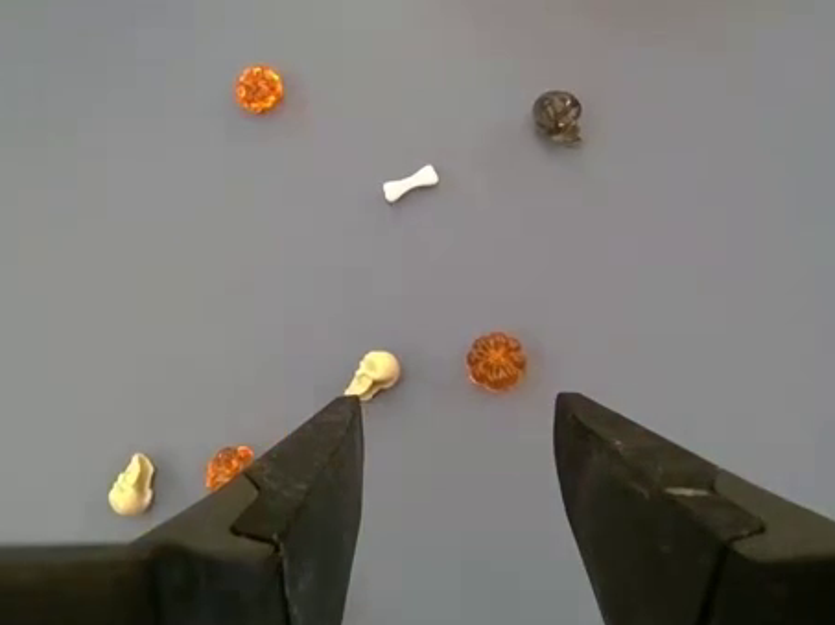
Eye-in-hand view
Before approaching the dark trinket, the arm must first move 2.2 inches to the right and 2.0 inches up.
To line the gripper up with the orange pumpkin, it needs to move 1.1 inches to the right.
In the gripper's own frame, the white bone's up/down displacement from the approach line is 0.8 inches up.
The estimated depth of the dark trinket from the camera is 10.1 inches.
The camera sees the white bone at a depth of 10.6 inches.
